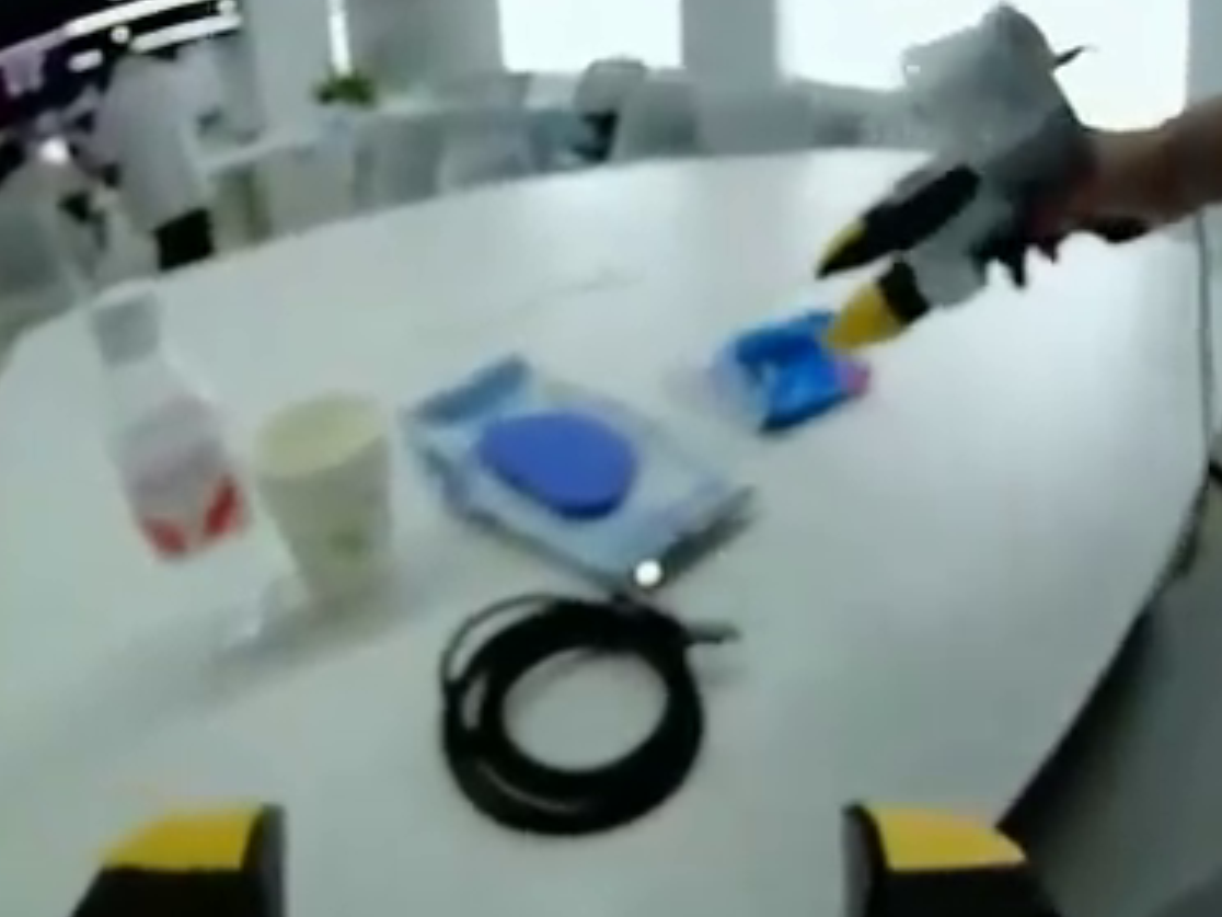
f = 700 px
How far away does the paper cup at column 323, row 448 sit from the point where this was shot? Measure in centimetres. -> 30 cm
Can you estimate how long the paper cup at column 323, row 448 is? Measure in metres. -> 0.10 m
